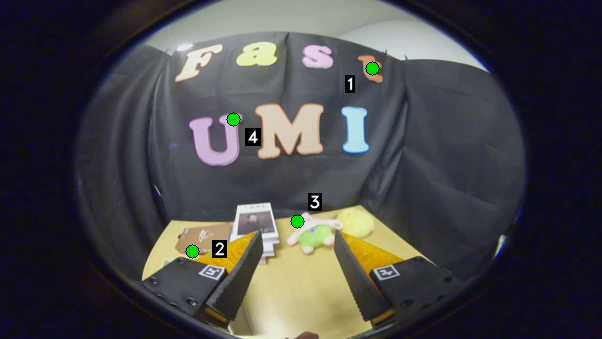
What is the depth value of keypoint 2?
15.9 inches.
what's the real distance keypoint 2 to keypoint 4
29.4 inches.
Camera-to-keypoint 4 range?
28.0 inches.
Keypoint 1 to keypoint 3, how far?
49.9 inches.
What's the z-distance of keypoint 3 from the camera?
30.5 inches.
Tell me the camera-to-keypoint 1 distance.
30.1 inches.
